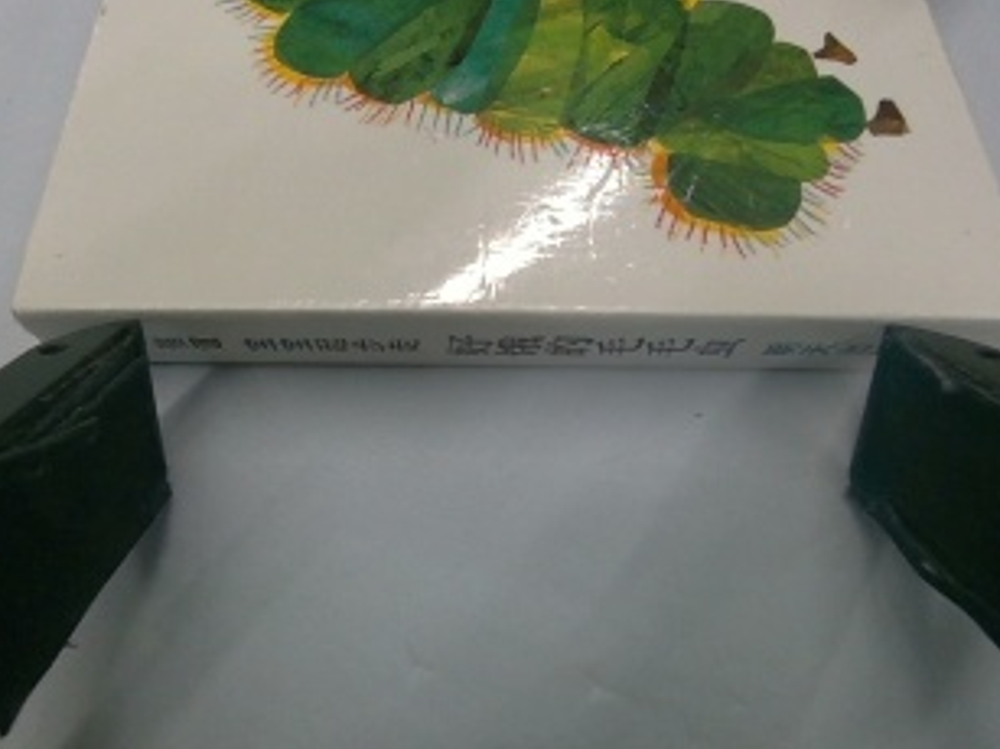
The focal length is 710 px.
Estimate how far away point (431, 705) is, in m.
0.09
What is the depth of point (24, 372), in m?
0.07
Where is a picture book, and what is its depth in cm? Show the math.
Location: (539, 213)
Endpoints: (57, 166), (985, 166)
Apparent size = 985 − 57 = 928 px
Physical size ≈ 12.3 cm
Depth = focal length × physical size / apparent size = 710 × 12.3 / 928 = 9.4 cm
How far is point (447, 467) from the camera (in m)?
0.10
